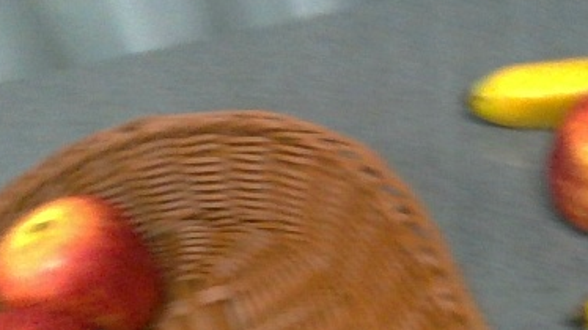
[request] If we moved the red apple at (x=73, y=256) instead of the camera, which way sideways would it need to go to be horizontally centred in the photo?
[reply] Right.
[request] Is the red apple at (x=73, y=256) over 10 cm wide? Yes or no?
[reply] No.
